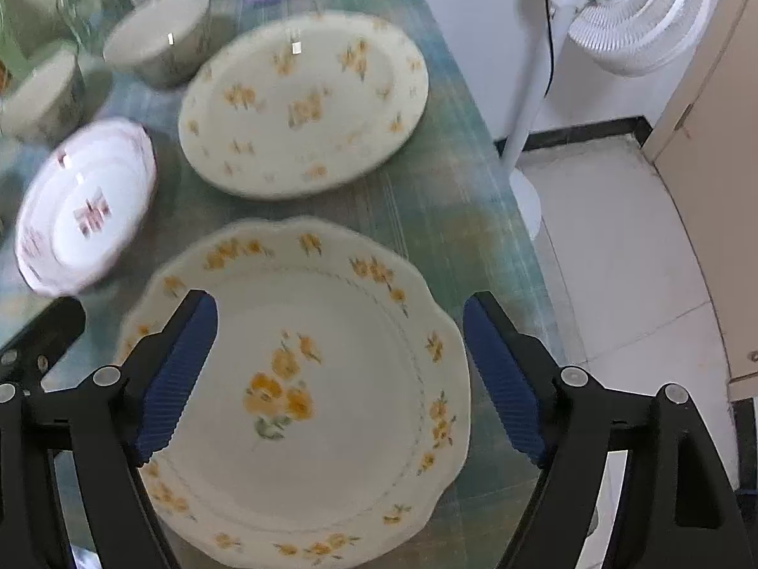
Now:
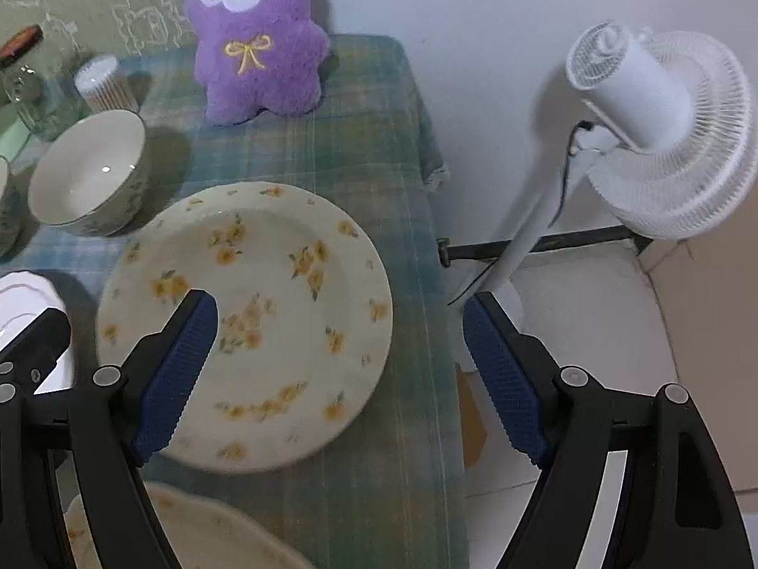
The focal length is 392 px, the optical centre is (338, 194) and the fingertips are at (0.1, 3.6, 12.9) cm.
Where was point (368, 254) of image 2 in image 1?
[400, 36]
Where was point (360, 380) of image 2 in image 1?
[410, 107]
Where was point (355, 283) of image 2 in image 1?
[393, 54]
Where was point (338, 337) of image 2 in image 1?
[385, 92]
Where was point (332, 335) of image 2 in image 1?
[380, 93]
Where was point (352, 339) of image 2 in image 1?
[396, 87]
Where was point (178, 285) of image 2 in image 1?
[247, 95]
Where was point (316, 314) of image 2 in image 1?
[365, 88]
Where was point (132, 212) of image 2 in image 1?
[200, 55]
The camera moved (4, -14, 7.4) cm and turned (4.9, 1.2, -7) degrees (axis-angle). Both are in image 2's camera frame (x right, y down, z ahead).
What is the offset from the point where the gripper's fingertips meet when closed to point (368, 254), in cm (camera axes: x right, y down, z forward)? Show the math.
Match in image 1: (400, 36)
Lens distortion: too large to triangulate
Estimated depth: about 25.3 cm
Right of the camera = (x - centre x) * depth / focal length = (368 - 338) * 25.3 / 392 = 1.9 cm
Down from the camera = (y - centre y) * depth / focal length = (254 - 194) * 25.3 / 392 = 3.9 cm
From the fingertips = (right, down, depth) - fingertips = (1.9, 3.9, 25.3) - (0.1, 3.6, 12.9) = (1.8, 0.3, 12.4) cm
Between the fingers? no
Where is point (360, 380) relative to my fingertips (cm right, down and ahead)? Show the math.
Match in image 1: (410, 107)
Lens distortion: too large to triangulate
Estimated depth: about 20.4 cm
Right of the camera: about 1.2 cm
Down from the camera: about 10.5 cm
From the fingertips = (right, down, depth) - fingertips = (1.2, 10.5, 20.4) - (0.1, 3.6, 12.9) = (1.1, 6.9, 7.5) cm
Between the fingers? no
